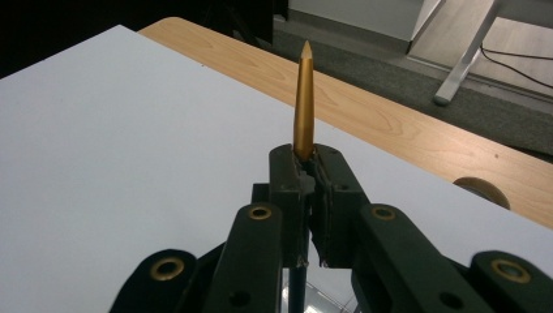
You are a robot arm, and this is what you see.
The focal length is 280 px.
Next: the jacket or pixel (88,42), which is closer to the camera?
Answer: This photo doesn't show any jacket.
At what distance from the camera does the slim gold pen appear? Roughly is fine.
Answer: It's about 9 centimeters away.
